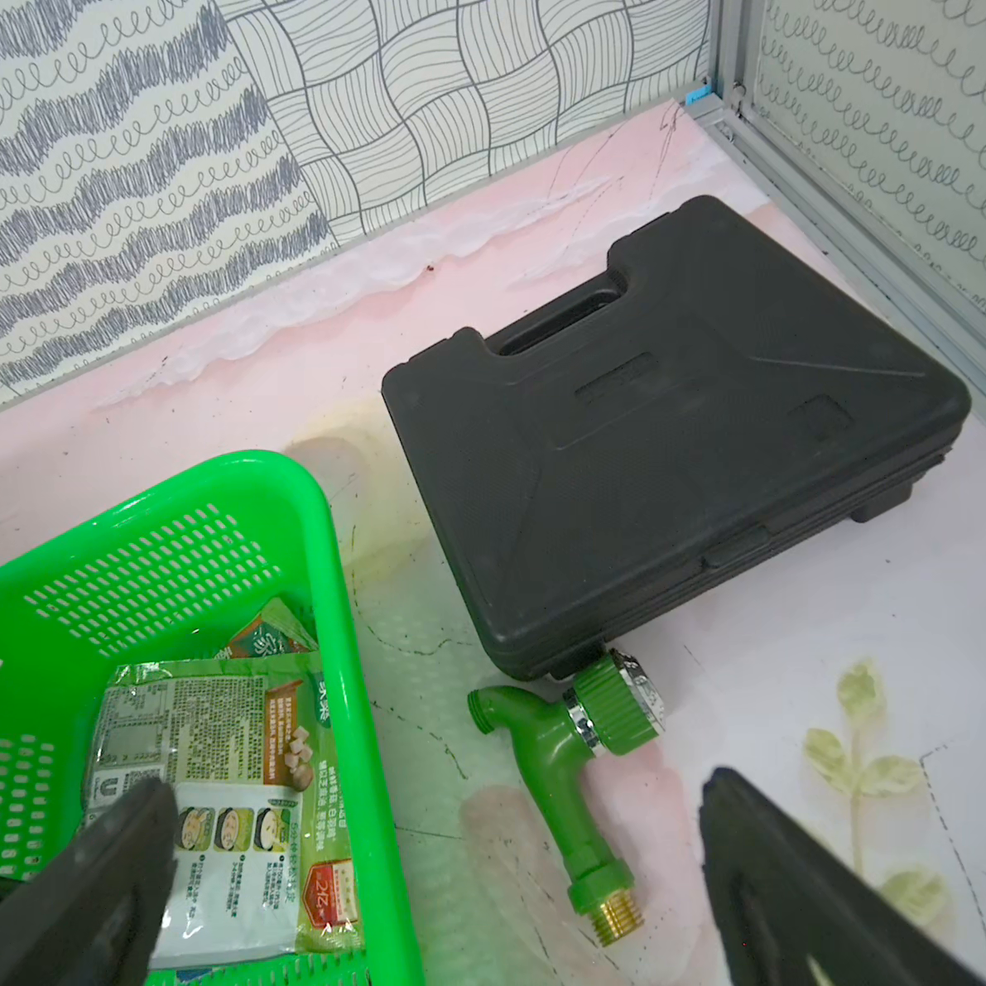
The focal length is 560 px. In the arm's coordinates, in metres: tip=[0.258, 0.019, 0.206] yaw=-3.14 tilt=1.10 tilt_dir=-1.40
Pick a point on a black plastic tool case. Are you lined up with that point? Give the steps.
Black plastic tool case: pixel (699, 410)
Spot straight below the gripper: (564, 860)
Offset right in the picture ~ 0.090 m
Offset up in the picture ~ 0.167 m
Picture right, in the arm's axes = (cos(yaw), sin(yaw)) = (cos(-3.14), sin(-3.14)) = (-1.000, -0.002)
Picture up, in the arm's axes = (-sin(yaw), cos(yaw)) = (0.002, -1.000)
Move = offset right * picture right + offset up * picture up = 0.090 * (-1.000, -0.002) + 0.167 * (0.002, -1.000) = (-0.090, -0.167) m
New position = tip + move = (0.258, 0.019) + (-0.090, -0.167) = (0.168, -0.148) m
Length of the move = sqrt((-0.090)**2 + (-0.167)**2) = 0.190 m
Lined up (within 0.02 m)? 0.190 >= 0.02, so no
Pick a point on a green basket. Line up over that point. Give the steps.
Green basket: pixel (152, 579)
Spot straight below the gripper: (564, 860)
Offset right in the picture ~ -0.225 m
Offset up in the picture ~ 0.133 m
Picture right, in the arm's axes = (cos(yaw), sin(yaw)) = (cos(-3.14), sin(-3.14)) = (-1.000, -0.002)
Picture up, in the arm's axes = (-sin(yaw), cos(yaw)) = (0.002, -1.000)
Move = offset right * picture right + offset up * picture up = -0.225 * (-1.000, -0.002) + 0.133 * (0.002, -1.000) = (0.225, -0.133) m
New position = tip + move = (0.258, 0.019) + (0.225, -0.133) = (0.483, -0.114) m
Length of the move = sqrt(0.225**2 + (-0.133)**2) = 0.261 m
Lined up before moving (within 0.02 m)? 0.261 >= 0.02, so no
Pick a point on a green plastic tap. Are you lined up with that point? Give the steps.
Green plastic tap: pixel (605, 717)
Spot straight below the gripper: (564, 860)
Offset right in the picture ~ 0.026 m
Offset up in the picture ~ 0.049 m
Picture right, in the arm's axes = (cos(yaw), sin(yaw)) = (cos(-3.14), sin(-3.14)) = (-1.000, -0.002)
Picture up, in the arm's axes = (-sin(yaw), cos(yaw)) = (0.002, -1.000)
Move = offset right * picture right + offset up * picture up = 0.026 * (-1.000, -0.002) + 0.049 * (0.002, -1.000) = (-0.026, -0.049) m
New position = tip + move = (0.258, 0.019) + (-0.026, -0.049) = (0.232, -0.030) m
Length of the move = sqrt((-0.026)**2 + (-0.049)**2) = 0.055 m
Lined up (within 0.02 m)? 0.055 >= 0.02, so no
